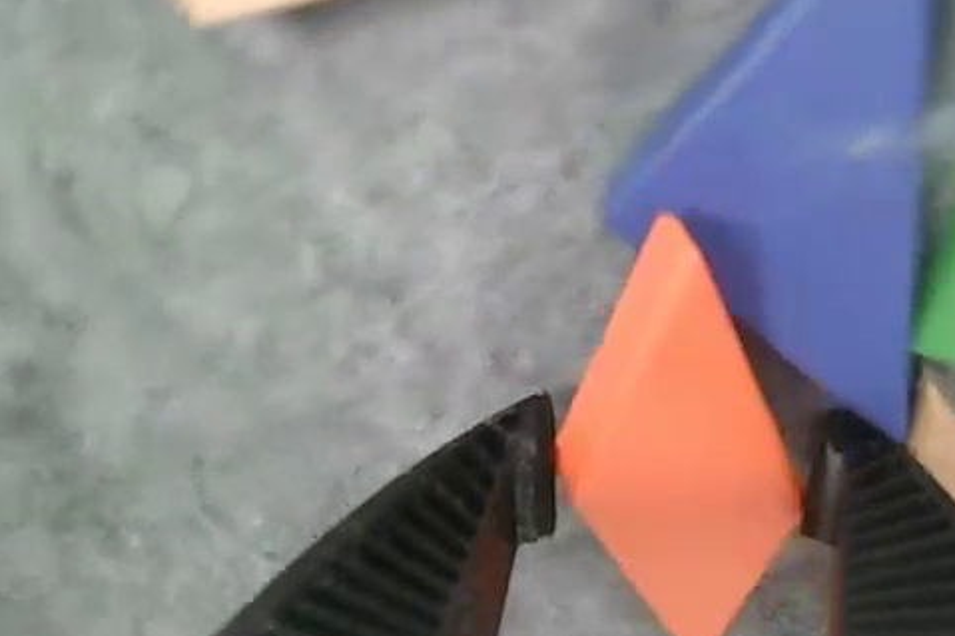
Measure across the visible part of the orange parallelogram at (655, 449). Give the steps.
True span ~ 2.6 cm
Edges: (566, 488), (766, 402)
Span in pixels = sqrt((766 - 566)**2 + (488 - 402)**2) = 218 px
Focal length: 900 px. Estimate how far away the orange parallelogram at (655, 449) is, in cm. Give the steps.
Depth = focal length * true span / span in pixels = 900 * 2.6 / 218 = 10.7 cm
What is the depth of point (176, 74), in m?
0.106
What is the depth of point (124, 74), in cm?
10.7
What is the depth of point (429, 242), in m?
0.113
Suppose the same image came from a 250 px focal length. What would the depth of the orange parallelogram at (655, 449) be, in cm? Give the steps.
Depth = focal length * true span / span in pixels = 250 * 2.6 / 218 = 3.0 cm
